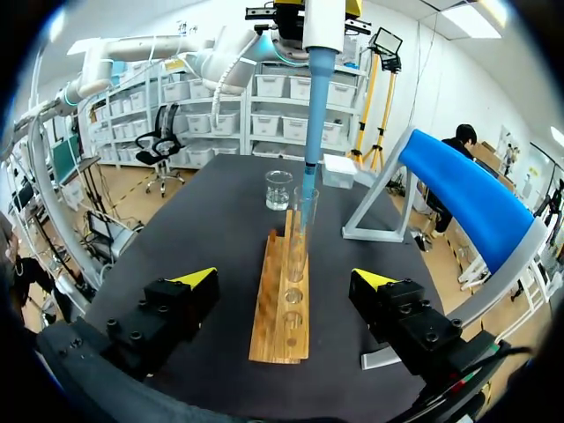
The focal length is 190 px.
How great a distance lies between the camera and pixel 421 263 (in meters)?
0.337

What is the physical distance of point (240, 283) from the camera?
29.1 cm

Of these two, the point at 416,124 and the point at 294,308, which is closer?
the point at 294,308

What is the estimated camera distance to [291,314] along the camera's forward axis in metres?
0.177

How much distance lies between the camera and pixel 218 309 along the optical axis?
244mm

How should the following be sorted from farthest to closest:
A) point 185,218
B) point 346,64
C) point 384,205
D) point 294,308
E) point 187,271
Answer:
point 346,64 → point 384,205 → point 185,218 → point 187,271 → point 294,308

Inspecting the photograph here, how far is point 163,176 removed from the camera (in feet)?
5.988

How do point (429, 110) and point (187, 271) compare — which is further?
point (429, 110)

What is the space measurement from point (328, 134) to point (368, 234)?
5.183 feet

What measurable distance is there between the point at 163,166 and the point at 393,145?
9.653ft

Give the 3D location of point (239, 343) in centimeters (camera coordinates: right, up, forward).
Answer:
(-6.6, -19.5, 20.5)

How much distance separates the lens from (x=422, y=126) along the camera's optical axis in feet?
6.231

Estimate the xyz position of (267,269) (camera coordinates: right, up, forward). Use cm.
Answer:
(-3.1, -10.8, 30.2)

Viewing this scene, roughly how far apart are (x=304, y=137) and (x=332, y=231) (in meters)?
1.559

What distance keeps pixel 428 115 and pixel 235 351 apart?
2.986 metres

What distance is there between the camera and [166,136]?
160.1 cm

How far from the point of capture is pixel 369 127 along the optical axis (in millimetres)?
2027
